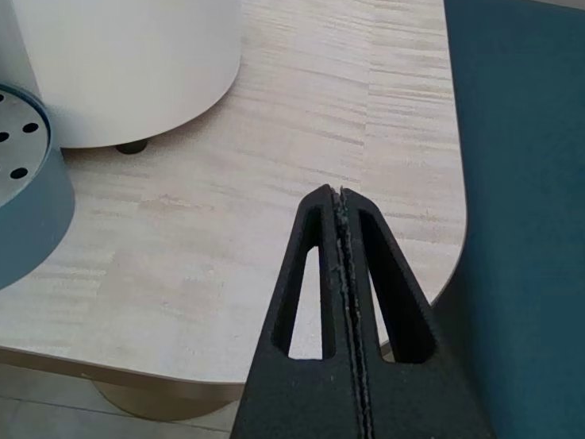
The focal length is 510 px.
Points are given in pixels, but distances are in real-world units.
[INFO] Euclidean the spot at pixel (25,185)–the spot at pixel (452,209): 23 cm.
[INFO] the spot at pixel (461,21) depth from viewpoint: 95 cm.
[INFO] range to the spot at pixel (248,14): 44 cm.
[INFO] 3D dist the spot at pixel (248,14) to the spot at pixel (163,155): 19 cm.
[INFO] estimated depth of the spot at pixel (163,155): 32 cm.
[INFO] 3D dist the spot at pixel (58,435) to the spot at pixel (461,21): 107 cm.
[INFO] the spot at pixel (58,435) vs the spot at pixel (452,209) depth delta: 63 cm.
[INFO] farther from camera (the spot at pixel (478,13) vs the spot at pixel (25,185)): The spot at pixel (478,13).
